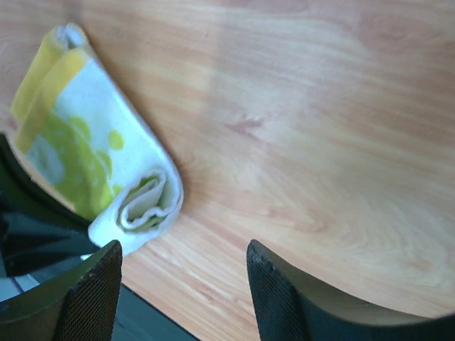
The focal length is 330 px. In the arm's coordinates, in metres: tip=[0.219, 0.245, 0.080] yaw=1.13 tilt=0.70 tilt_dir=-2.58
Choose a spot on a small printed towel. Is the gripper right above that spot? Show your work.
Small printed towel: at (82, 135)
Where the gripper would land: (251, 191)
Error right in the picture ≈ -0.132 m
Error up in the picture ≈ 0.014 m
Picture right, in the arm's axes = (cos(yaw), sin(yaw)) = (cos(1.13), sin(1.13)) = (0.427, 0.904)
Picture up, in the arm's axes = (-sin(yaw), cos(yaw)) = (-0.904, 0.427)
Move = error right × picture right + error up × picture up = -0.132 × (0.427, 0.904) + 0.014 × (-0.904, 0.427) = (-0.069, -0.113) m
New position = tip + move = (0.219, 0.245) + (-0.069, -0.113) = (0.150, 0.132) m
Distance to move = √((-0.069)² + (-0.113)²) = 0.132 m
Lined up (within 0.02 m)? 0.132 ≥ 0.02, so no
